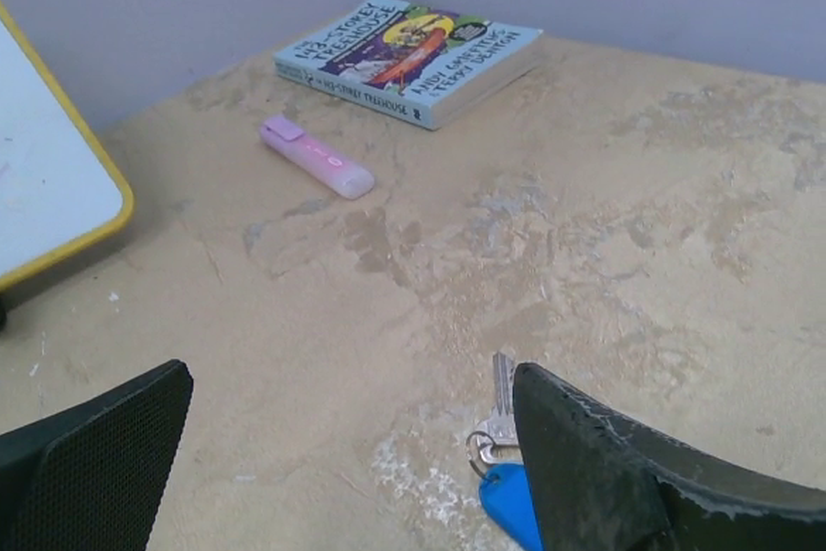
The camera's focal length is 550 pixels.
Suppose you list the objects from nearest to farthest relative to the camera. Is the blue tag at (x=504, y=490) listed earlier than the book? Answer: Yes
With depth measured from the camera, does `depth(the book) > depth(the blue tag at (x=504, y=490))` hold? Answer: Yes
